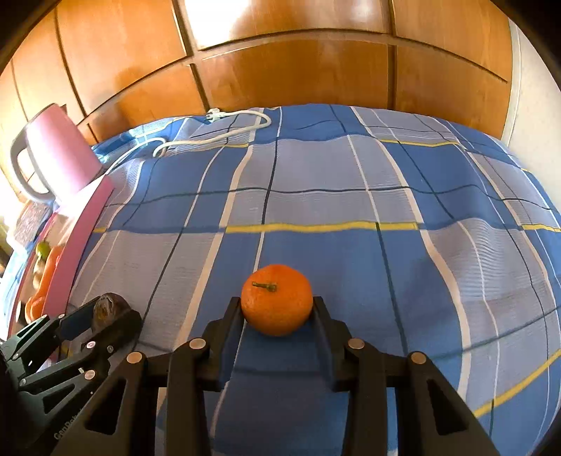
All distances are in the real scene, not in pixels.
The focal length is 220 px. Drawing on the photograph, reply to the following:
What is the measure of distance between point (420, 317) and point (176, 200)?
0.804 ft

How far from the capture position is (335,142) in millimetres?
237

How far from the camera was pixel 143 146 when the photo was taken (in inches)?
14.63

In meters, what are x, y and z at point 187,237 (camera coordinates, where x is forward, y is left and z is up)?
(0.180, 0.078, 0.007)

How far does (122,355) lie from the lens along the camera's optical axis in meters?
0.11

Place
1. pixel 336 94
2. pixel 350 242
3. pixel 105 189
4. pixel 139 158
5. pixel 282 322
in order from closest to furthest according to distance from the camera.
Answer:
pixel 282 322 < pixel 350 242 < pixel 105 189 < pixel 139 158 < pixel 336 94

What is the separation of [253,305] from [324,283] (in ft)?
0.18

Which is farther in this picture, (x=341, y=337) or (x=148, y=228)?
(x=148, y=228)

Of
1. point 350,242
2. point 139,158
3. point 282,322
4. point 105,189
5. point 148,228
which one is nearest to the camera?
point 282,322

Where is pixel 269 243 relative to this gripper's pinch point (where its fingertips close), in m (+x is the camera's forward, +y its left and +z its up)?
(0.031, 0.006, 0.038)

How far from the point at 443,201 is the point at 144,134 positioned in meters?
0.57

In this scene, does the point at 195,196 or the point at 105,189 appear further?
the point at 105,189

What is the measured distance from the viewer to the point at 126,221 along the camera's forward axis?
213mm

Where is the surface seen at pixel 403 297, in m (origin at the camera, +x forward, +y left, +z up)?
(0.114, -0.078, -0.032)

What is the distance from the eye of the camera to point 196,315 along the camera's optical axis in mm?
130

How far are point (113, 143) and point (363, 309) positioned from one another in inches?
24.65

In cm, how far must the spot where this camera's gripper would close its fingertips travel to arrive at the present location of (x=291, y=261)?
3.3

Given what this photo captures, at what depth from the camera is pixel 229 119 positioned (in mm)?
322

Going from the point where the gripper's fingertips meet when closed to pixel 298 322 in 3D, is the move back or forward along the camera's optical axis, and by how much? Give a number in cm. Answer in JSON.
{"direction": "back", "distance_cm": 3.2}

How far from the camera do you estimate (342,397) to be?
8.5cm

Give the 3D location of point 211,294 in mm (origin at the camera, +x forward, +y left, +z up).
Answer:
(140, 44, -33)

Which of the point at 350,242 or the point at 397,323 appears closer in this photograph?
the point at 397,323

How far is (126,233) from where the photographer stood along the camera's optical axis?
0.20m

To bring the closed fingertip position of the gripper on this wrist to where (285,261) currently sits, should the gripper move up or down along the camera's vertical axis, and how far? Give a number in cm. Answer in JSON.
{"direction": "up", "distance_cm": 2.6}

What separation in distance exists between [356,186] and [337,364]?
16.4 cm

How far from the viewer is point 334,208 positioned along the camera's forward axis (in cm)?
17.4

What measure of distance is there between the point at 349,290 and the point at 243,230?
94 mm
